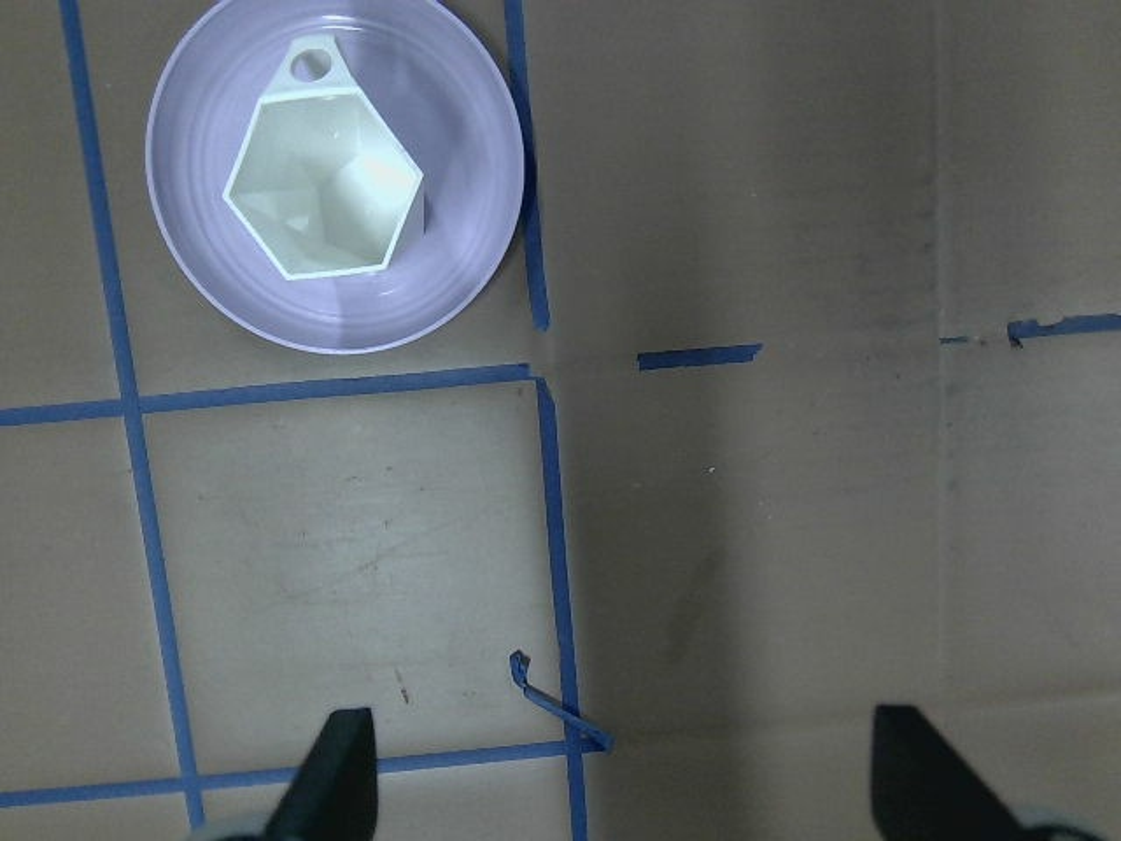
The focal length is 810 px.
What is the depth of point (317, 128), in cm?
43.0
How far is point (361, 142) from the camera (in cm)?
45.0
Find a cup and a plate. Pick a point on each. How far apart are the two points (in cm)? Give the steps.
Cup: pixel (324, 184), depth ≈ 44.8 cm
Plate: pixel (466, 267), depth ≈ 45.6 cm
Offset across the image ≈ 8.9 cm
Depth offset = 45.6 - 44.8 = 0.8 cm
Total distance = sqrt(offset across the image^2 + depth offset^2) = sqrt(8.9^2 + 0.8^2) = 8.9 cm
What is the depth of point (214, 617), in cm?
49.0
